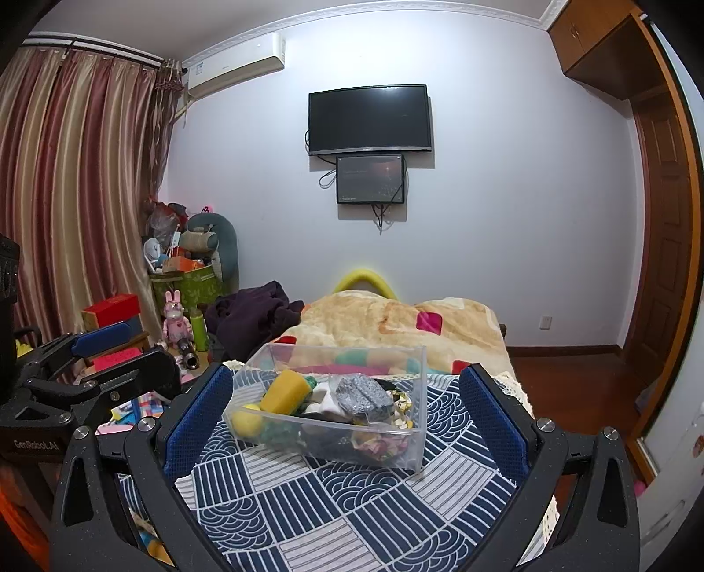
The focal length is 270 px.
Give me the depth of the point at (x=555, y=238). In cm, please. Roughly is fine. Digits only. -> 132
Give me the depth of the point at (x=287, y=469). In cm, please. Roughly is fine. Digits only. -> 27
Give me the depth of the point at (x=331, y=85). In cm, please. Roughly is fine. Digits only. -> 139
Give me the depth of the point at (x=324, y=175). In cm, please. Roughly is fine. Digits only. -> 158
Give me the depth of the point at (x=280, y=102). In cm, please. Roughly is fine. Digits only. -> 149
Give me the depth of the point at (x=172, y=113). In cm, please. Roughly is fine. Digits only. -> 159
